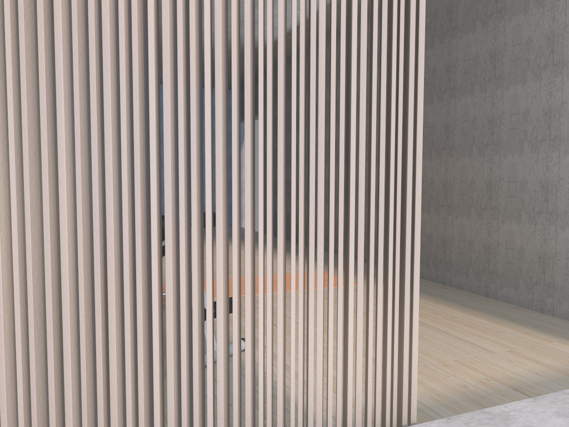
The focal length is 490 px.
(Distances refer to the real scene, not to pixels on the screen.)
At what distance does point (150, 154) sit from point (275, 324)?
90.1 inches

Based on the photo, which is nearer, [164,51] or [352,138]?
[164,51]

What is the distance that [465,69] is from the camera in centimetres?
407

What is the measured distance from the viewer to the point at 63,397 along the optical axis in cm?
105

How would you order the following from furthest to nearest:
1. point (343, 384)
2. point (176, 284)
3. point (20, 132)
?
point (343, 384) > point (176, 284) > point (20, 132)

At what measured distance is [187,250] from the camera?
111 cm

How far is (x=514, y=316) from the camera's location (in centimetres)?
337

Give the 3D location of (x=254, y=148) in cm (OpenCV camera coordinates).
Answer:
(-7, -15, 118)

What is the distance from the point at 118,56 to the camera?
3.41 ft

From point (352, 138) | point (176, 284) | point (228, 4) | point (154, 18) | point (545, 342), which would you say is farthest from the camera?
point (228, 4)

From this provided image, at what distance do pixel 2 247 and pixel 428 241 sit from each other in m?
4.06

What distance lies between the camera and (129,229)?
1.04 m

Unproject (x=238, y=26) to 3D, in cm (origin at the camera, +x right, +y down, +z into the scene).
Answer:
(-11, -43, 113)

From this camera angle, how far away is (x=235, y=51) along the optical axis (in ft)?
3.62

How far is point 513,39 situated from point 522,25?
0.36 feet

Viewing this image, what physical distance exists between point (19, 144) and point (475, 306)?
340 centimetres

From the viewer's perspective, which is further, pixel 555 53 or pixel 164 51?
pixel 555 53

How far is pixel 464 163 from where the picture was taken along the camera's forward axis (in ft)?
13.5

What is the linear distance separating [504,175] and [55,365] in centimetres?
350

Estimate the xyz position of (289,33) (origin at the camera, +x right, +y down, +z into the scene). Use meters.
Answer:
(0.07, -2.27, 6.21)

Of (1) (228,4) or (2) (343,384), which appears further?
(1) (228,4)

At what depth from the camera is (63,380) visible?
3.42 feet

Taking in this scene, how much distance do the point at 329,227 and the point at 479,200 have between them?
10.1 ft
